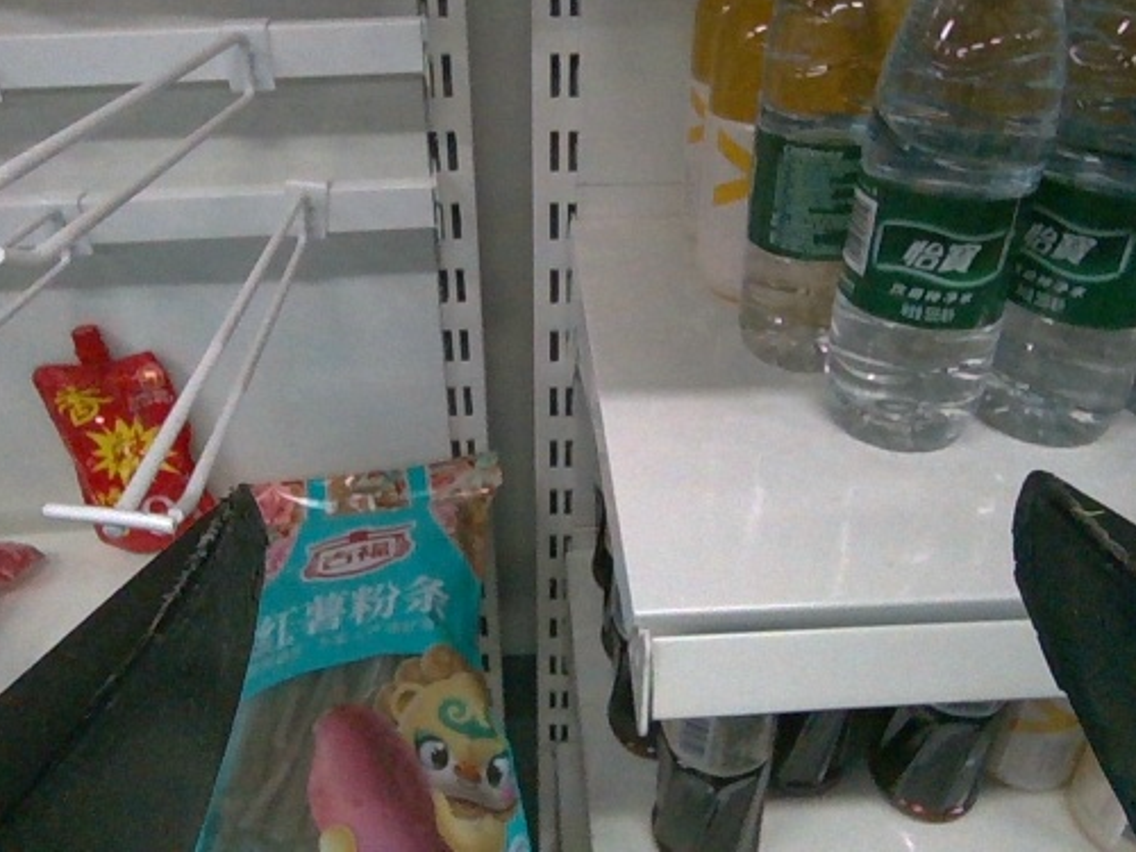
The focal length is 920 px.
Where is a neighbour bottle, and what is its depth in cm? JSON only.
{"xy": [969, 96], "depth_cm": 31.5}
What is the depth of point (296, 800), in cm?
45.9
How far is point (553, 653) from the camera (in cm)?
76.0
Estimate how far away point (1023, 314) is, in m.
0.369
